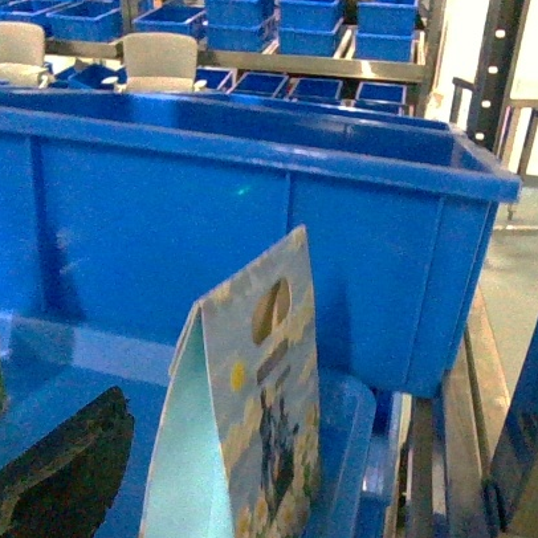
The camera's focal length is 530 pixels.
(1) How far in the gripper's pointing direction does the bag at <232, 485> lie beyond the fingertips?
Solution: 5.7 centimeters
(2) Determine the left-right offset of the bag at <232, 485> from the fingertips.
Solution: left 3.6 centimeters
